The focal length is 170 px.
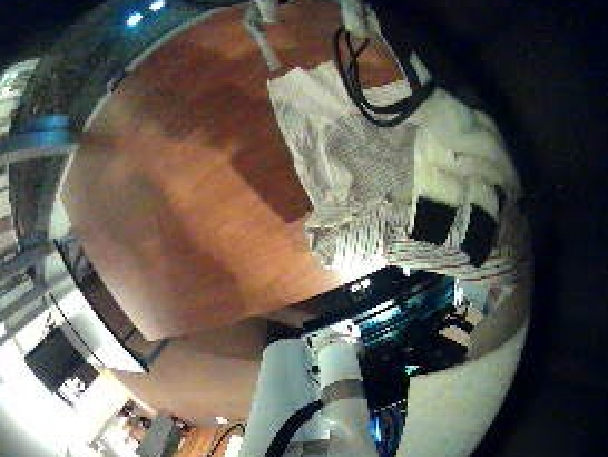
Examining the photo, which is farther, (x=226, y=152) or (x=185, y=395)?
(x=185, y=395)

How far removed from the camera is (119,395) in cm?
112.9

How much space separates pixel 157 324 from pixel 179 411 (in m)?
4.631

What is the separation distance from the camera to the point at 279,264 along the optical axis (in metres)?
0.275

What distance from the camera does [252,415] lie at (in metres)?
0.526

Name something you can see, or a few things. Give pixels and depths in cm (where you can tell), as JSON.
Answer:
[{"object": "table", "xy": [192, 195], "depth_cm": 23.6}, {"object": "striped clothing", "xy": [344, 150]}]

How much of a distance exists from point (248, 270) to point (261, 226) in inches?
3.26

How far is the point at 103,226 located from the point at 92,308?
1.632ft

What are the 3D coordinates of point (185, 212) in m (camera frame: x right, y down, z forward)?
(-0.195, -0.036, 0.239)

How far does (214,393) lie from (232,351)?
125.5cm

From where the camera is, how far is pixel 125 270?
0.236m

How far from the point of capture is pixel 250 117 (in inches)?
9.00

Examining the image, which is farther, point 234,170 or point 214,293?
point 214,293

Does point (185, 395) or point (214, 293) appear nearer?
point (214, 293)

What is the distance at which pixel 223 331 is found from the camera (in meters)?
1.118

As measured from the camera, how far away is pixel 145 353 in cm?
107.7

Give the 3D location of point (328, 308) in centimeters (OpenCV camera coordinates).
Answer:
(20.4, 55.2, 114.4)

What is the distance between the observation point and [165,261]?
0.815 ft
